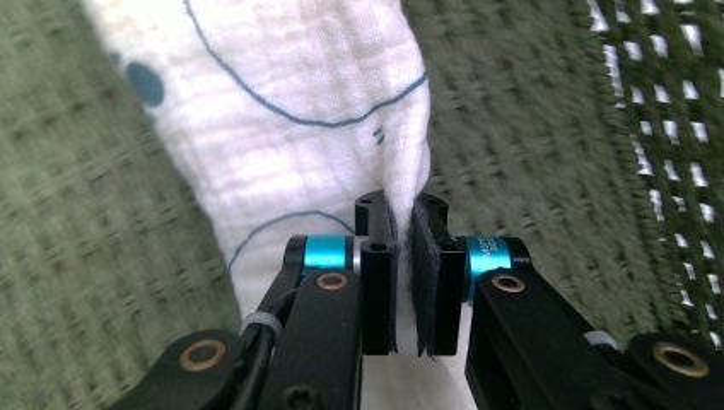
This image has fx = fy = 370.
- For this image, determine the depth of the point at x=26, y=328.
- 129 millimeters.
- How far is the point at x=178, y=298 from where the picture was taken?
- 130 millimeters.
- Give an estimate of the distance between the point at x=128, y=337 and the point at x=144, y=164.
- 62 millimeters.
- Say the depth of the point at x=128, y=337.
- 131 millimeters.
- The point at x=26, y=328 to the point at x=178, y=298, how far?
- 54 millimeters.
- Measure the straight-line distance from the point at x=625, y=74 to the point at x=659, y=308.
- 87 millimeters.
